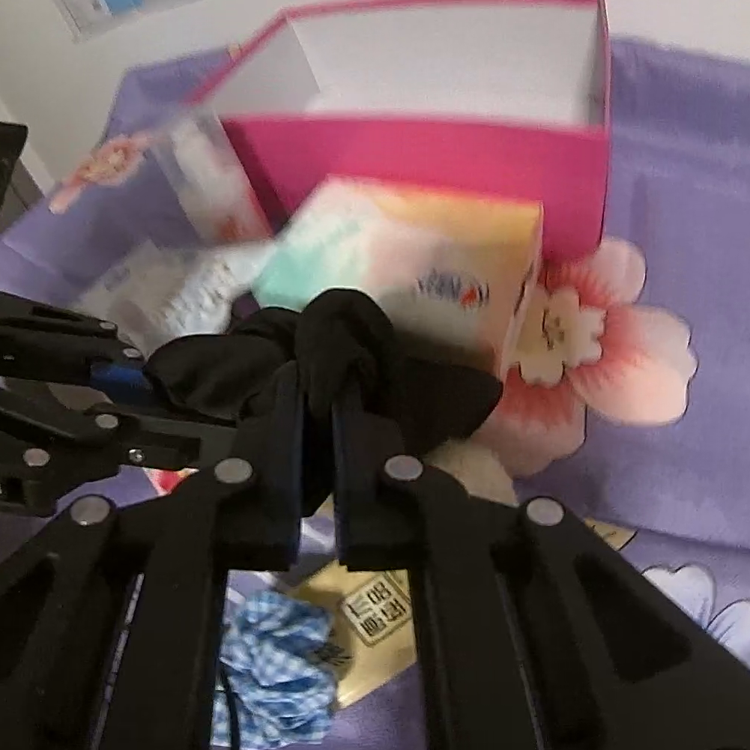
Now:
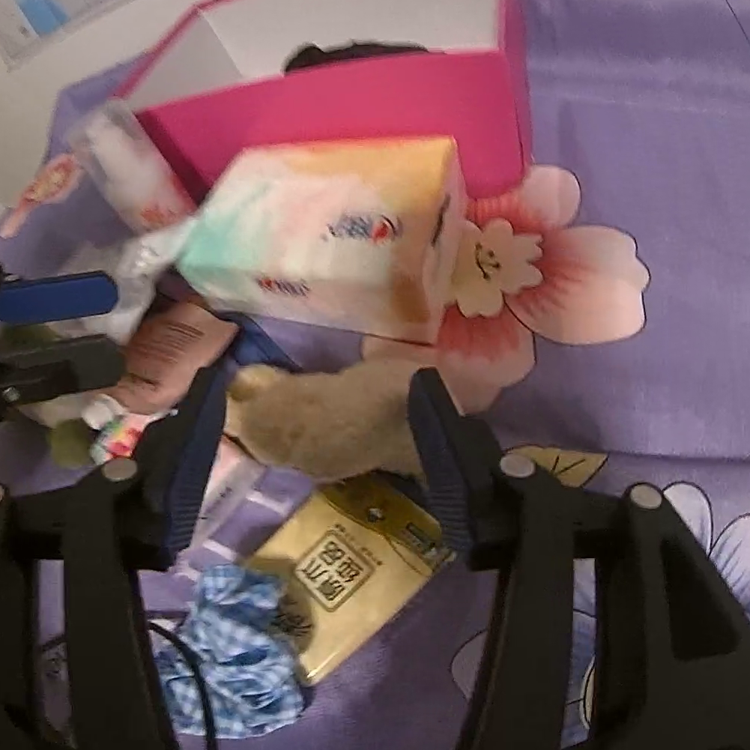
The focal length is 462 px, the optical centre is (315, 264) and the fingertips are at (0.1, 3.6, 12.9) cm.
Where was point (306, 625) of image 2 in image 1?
[344, 656]
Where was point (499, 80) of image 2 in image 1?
[596, 162]
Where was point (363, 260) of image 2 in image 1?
[449, 320]
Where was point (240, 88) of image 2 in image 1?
[336, 118]
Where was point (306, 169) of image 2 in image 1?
[396, 215]
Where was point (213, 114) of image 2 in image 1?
[302, 138]
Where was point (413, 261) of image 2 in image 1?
[496, 330]
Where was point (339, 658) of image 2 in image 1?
[369, 688]
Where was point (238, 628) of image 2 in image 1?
[291, 659]
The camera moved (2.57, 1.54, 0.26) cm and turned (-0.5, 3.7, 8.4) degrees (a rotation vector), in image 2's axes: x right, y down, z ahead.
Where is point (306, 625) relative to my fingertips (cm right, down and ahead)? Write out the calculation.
Match in image 1: (344, 656)
Lens distortion: too large to triangulate
Depth ≈ 11.9 cm
Right of the camera ≈ -0.3 cm
Down from the camera ≈ 12.0 cm
Offset = (right, down, depth) - fingertips = (-0.3, 12.0, 11.9) - (0.1, 3.6, 12.9) = (-0.4, 8.4, -1.0) cm
Would closing now pinch that exact spot? no
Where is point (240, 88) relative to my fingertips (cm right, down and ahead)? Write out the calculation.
Match in image 1: (336, 118)
Lens distortion: too large to triangulate
Depth ≈ 22.9 cm
Right of the camera ≈ -4.0 cm
Down from the camera ≈ -9.3 cm
Offset = (right, down, depth) - fingertips = (-4.0, -9.3, 22.9) - (0.1, 3.6, 12.9) = (-4.1, -12.9, 10.0) cm
Would closing now pinch that exact spot? no
